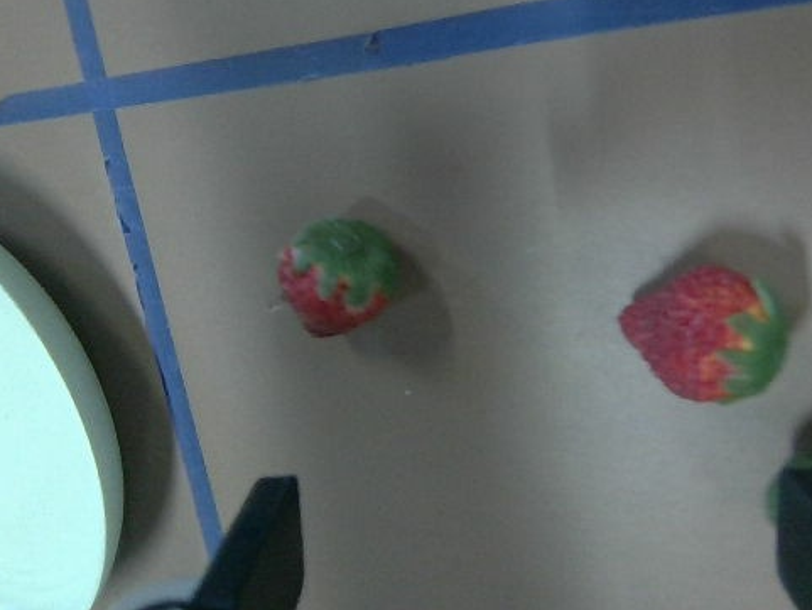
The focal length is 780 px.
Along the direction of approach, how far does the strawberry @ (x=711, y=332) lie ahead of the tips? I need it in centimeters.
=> 1.2 centimeters
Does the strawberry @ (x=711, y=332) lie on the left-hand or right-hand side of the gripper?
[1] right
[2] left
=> 1
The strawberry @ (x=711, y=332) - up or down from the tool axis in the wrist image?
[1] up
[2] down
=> 1
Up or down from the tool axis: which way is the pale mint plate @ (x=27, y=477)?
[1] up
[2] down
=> 2
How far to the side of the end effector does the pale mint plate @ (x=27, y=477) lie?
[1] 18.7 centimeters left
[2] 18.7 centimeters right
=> 1
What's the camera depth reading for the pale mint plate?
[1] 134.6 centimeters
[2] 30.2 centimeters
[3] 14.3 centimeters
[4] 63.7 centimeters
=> 2
